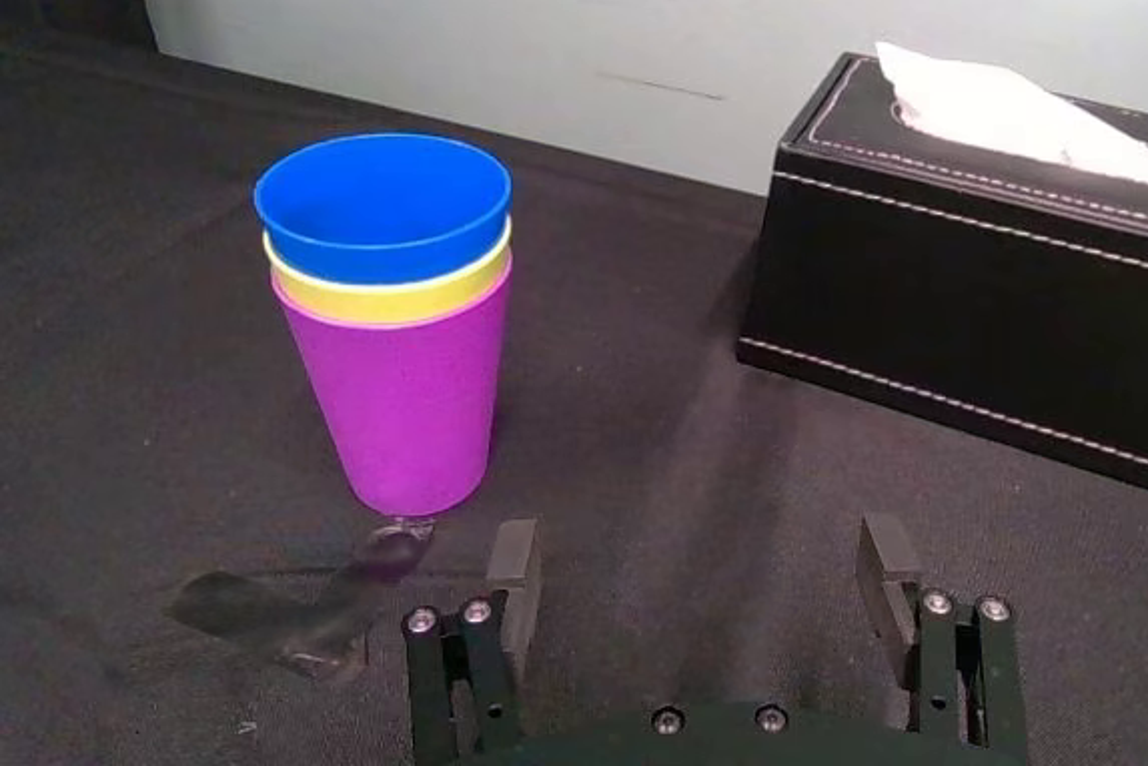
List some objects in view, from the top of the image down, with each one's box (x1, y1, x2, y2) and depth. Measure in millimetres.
1. blue plastic cup: [254, 134, 511, 285]; 234 mm
2. yellow plastic cup: [262, 219, 511, 325]; 194 mm
3. purple plastic cup: [272, 259, 511, 515]; 211 mm

